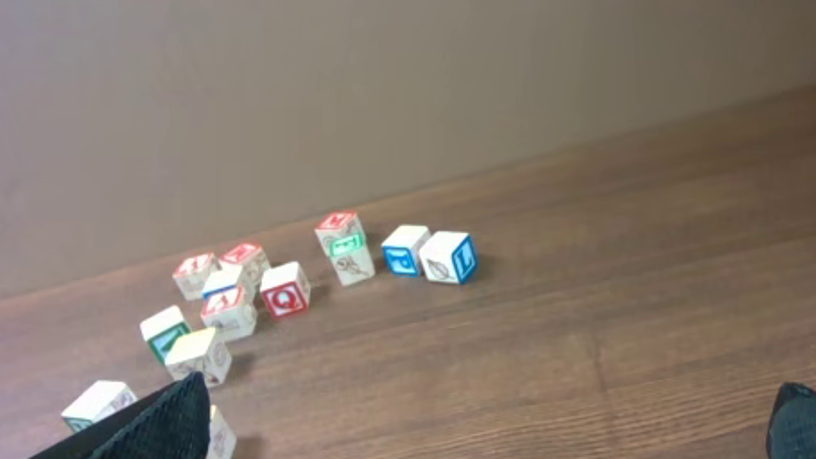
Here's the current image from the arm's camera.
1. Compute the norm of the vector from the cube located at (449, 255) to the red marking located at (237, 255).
About 21.3 centimeters.
